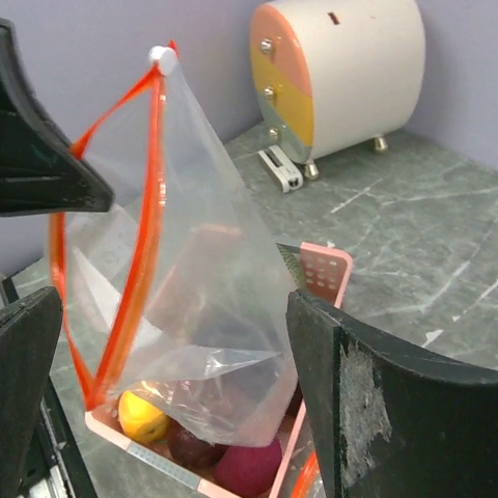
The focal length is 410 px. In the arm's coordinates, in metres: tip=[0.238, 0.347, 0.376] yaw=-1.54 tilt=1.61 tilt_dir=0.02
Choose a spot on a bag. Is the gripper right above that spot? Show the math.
Bag: at (183, 215)
Spot straight below the gripper: (268, 476)
Error right in the picture ≈ -0.012 m
Error up in the picture ≈ 0.086 m
Picture right, in the arm's axes = (cos(yaw), sin(yaw)) = (cos(-1.54), sin(-1.54)) = (0.031, -1.000)
Picture up, in the arm's axes = (-sin(yaw), cos(yaw)) = (1.000, 0.031)
Move = error right × picture right + error up × picture up = -0.012 × (0.031, -1.000) + 0.086 × (1.000, 0.031) = (0.086, 0.015) m
New position = tip + move = (0.238, 0.347) + (0.086, 0.015) = (0.324, 0.362) m
Length of the move = √(0.086² + 0.015²) = 0.087 m
Lined up (within 0.02 m)? 0.087 ≥ 0.02, so no
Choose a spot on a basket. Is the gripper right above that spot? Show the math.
Basket: at (325, 269)
Spot straight below the gripper: (268, 476)
Error right in the picture ≈ 0.095 m
Error up in the picture ≈ 0.228 m
Picture right, in the arm's axes = (cos(yaw), sin(yaw)) = (cos(-1.54), sin(-1.54)) = (0.031, -1.000)
Picture up, in the arm's axes = (-sin(yaw), cos(yaw)) = (1.000, 0.031)
Move = error right × picture right + error up × picture up = 0.095 × (0.031, -1.000) + 0.228 × (1.000, 0.031) = (0.231, -0.088) m
New position = tip + move = (0.238, 0.347) + (0.231, -0.088) = (0.469, 0.259) m
Length of the move = √(0.231² + (-0.088)²) = 0.247 m
Lined up (within 0.02 m)? 0.247 ≥ 0.02, so no
